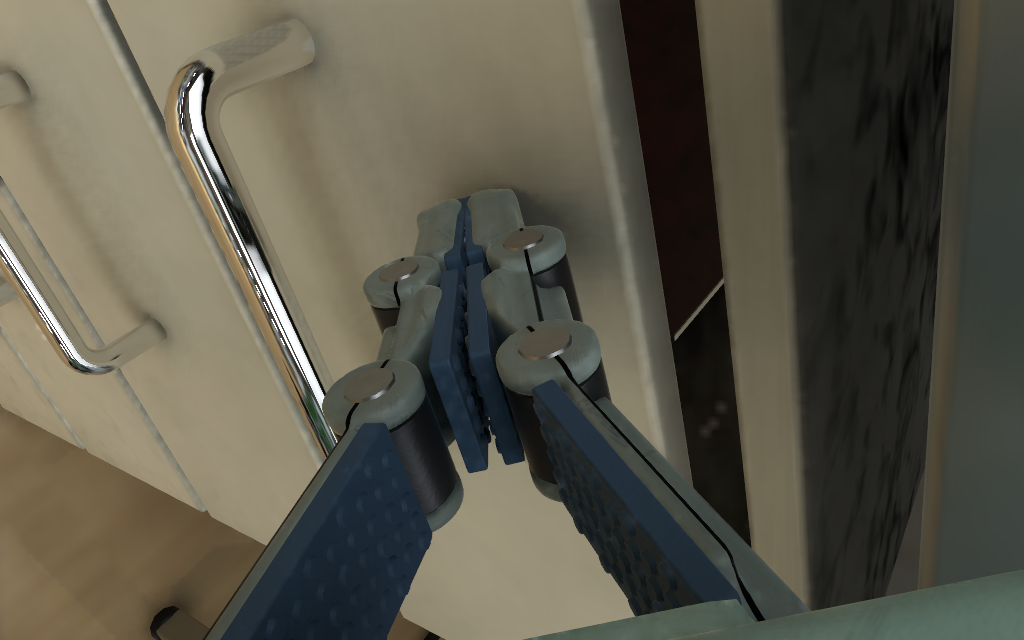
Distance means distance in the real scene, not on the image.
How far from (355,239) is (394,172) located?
0.04 metres

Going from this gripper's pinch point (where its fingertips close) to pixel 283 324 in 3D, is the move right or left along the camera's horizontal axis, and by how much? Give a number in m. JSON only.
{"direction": "left", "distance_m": 0.052}

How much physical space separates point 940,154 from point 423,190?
0.790 ft

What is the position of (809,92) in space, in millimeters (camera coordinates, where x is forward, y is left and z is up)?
(159, -64, 49)

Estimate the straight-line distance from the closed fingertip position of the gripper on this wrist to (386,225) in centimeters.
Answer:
5.4

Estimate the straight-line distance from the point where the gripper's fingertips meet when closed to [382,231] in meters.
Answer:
0.06

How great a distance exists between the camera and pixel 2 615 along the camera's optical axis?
75.7cm

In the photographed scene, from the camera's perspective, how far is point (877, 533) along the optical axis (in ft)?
1.02

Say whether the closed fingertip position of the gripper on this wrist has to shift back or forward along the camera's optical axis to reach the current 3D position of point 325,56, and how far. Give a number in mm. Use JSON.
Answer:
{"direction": "forward", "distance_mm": 19}

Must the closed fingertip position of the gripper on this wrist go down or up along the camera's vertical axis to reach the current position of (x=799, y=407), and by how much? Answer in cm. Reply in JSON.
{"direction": "down", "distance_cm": 3.4}

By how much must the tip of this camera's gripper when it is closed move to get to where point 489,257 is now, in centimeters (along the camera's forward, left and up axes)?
(-2.6, -0.3, 0.1)

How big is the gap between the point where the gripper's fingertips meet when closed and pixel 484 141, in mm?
31

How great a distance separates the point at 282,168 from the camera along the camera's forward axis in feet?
0.74

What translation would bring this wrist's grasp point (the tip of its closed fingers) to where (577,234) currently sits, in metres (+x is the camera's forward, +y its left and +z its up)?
(0.003, -0.023, 0.009)

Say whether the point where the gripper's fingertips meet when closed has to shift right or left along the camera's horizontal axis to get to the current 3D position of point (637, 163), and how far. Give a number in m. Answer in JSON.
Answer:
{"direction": "right", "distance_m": 0.036}

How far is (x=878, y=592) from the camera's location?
1.096 feet

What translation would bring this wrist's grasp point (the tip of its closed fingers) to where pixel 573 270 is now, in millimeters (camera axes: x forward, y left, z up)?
(10, -23, 1)

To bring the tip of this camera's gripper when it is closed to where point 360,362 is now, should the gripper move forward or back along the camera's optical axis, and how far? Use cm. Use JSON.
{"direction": "forward", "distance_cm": 9.5}

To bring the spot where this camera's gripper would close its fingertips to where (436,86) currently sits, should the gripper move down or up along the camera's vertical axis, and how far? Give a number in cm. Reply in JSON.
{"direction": "up", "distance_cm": 4.4}

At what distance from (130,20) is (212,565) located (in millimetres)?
868
